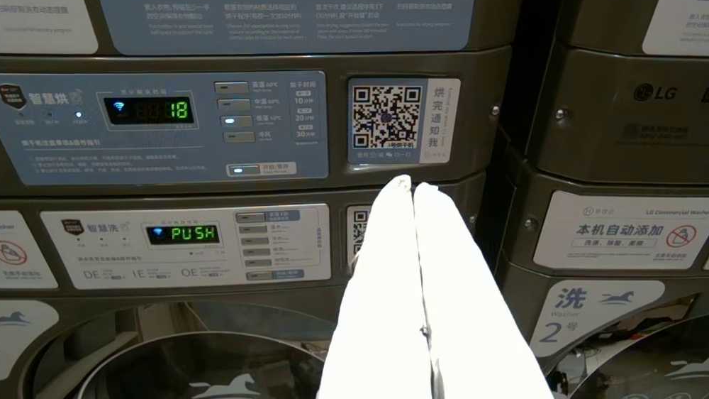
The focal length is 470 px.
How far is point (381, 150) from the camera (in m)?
0.439
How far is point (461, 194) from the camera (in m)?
0.487
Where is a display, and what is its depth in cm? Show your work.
Position in the image: (131, 110)
Edge pixels: (106, 111), (191, 111)
Size in the image = 191 - 106 = 85 px
Actual size ≈ 6.9 cm
Distance from the camera = focal length × actual size / size in the image = 470 × 6.9 / 85 = 38.2 cm
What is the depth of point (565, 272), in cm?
55.4
